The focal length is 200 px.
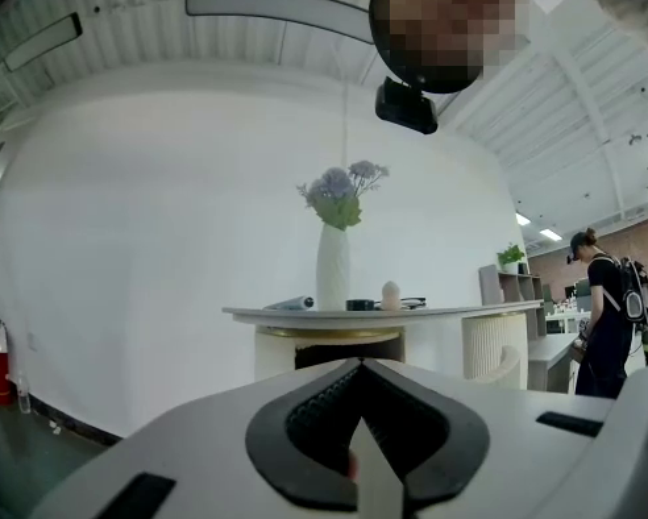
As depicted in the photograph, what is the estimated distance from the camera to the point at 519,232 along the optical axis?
148.3 centimetres

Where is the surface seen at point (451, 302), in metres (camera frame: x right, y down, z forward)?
(0.765, 0.267, 1.038)

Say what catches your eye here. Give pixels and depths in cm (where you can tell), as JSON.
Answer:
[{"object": "person", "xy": [609, 315]}, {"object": "table", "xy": [387, 315], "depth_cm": 29.3}]

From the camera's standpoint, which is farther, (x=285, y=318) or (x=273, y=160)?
(x=273, y=160)

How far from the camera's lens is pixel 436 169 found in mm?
1329

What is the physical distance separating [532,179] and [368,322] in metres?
3.90

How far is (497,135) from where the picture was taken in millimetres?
1546

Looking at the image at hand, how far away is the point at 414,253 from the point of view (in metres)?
1.06

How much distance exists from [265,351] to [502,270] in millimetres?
1797

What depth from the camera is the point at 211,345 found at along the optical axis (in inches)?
29.61

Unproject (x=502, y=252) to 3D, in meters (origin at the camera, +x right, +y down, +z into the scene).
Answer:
(1.530, -0.065, 1.299)

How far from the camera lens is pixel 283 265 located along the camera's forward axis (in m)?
0.90

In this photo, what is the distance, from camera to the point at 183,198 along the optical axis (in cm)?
87.3

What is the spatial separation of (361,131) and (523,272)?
1.76 meters

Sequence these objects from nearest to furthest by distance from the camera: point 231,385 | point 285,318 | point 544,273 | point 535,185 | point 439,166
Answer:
point 285,318 < point 231,385 < point 439,166 < point 535,185 < point 544,273

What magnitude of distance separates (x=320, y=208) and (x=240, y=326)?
2.070 feet

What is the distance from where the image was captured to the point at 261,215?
93.4 centimetres

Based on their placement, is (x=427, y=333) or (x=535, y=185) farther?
(x=535, y=185)
